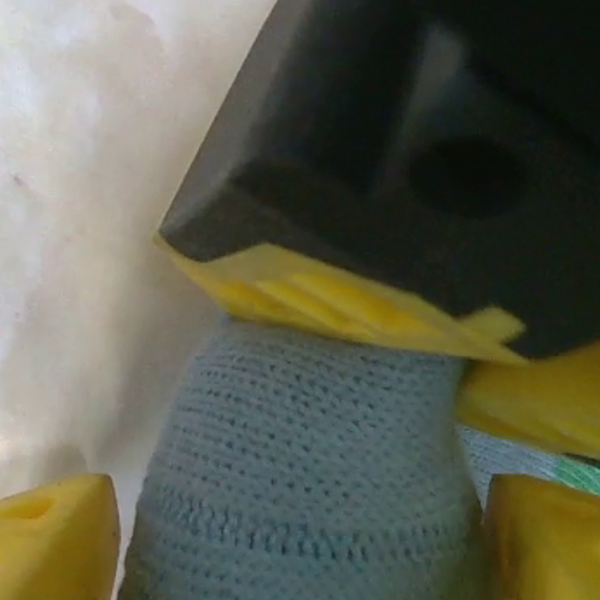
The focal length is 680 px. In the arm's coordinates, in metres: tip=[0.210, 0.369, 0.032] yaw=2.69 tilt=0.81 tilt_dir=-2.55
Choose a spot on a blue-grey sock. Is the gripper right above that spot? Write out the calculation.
Blue-grey sock: at (298, 505)
Where the gripper would land: (302, 510)
Offset right in the picture ≈ -0.012 m
Offset up in the picture ≈ 0.004 m
Picture right, in the arm's axes = (cos(yaw), sin(yaw)) = (cos(2.69), sin(2.69)) = (-0.900, 0.436)
Picture up, in the arm's axes = (-sin(yaw), cos(yaw)) = (-0.436, -0.900)
Move = offset right · picture right + offset up · picture up = -0.012 · (-0.900, 0.436) + 0.004 · (-0.436, -0.900) = (0.009, -0.009) m
Target = tip + move = (0.210, 0.369) + (0.009, -0.009) = (0.219, 0.360) m
Distance to move = √(0.009² + (-0.009)²) = 0.013 m
Lined up (within 0.02 m)? 0.013 < 0.02, so yes
